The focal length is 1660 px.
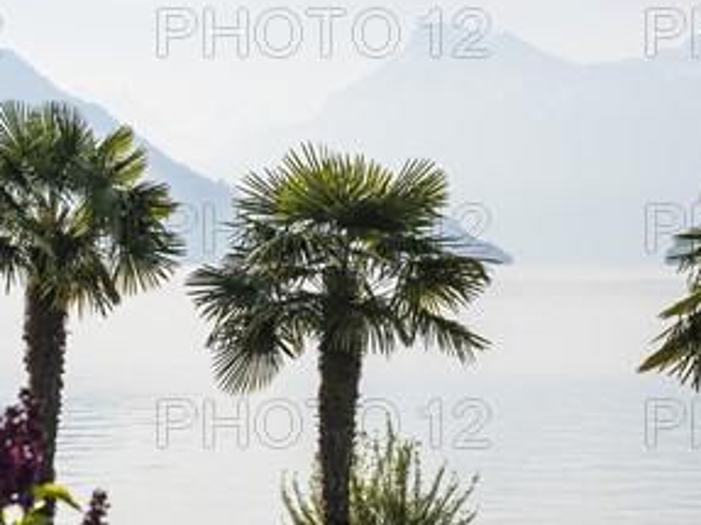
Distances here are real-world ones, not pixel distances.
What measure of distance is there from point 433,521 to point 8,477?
1030 inches

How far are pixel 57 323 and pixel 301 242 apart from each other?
4638mm

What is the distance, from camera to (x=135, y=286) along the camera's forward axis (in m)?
25.6

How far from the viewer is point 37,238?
2490 centimetres

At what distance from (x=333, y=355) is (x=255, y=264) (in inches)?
66.3

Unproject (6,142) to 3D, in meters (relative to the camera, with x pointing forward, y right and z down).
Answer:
(25.84, -5.33, -1.85)

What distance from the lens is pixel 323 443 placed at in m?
23.4

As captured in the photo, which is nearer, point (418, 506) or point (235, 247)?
point (235, 247)

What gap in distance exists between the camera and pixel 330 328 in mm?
22502

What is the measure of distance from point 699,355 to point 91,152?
32.2 ft

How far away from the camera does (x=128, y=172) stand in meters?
25.8

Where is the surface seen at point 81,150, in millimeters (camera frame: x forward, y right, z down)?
(25898, -4172, -1744)

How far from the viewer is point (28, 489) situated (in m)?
5.53

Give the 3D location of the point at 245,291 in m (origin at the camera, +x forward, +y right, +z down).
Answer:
(23.26, -1.47, 0.41)

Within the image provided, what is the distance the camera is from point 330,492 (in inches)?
910

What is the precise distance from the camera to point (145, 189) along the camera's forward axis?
2561 centimetres

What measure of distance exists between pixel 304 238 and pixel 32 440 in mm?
17439

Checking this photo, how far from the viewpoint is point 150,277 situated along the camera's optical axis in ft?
84.1

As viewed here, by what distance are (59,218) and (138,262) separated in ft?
5.23
